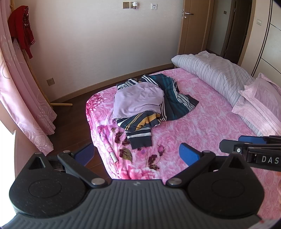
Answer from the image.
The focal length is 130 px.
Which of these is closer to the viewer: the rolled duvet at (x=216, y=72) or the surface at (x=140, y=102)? the surface at (x=140, y=102)
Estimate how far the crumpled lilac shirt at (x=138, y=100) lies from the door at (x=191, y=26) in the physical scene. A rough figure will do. 2.05m
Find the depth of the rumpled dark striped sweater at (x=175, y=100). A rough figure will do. 0.76m
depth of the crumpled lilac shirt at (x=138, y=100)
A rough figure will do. 0.68m
